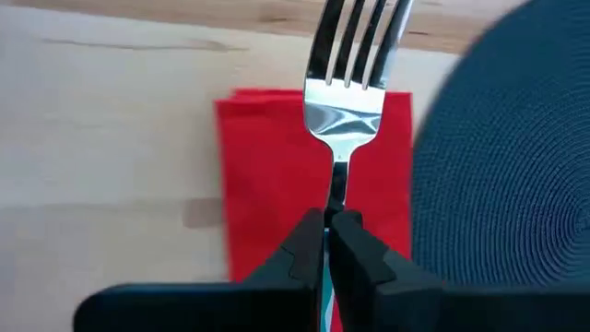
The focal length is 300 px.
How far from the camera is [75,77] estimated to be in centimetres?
14.3

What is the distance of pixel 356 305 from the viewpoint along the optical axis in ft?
0.225

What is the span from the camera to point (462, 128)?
0.675ft

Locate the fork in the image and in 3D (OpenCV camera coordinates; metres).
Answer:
[348, 101], at (0.020, -0.026, 0.114)

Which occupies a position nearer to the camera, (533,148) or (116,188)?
(116,188)

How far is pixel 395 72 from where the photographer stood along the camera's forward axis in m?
0.189

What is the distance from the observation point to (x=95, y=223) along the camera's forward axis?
153 mm

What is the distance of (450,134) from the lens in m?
0.204

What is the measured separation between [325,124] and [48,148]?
13.5 centimetres

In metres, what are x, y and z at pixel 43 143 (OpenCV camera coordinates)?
(-0.122, -0.012, 0.142)

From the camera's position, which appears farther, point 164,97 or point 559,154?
point 559,154

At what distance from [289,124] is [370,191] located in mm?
68

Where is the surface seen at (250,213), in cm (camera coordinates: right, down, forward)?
(-2.6, 2.5, 16.7)

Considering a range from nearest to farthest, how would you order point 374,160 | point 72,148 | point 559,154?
1. point 72,148
2. point 374,160
3. point 559,154

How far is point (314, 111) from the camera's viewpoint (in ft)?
0.375

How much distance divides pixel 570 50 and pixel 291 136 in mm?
229

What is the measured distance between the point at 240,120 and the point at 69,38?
8.8 centimetres

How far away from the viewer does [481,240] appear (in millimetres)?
223
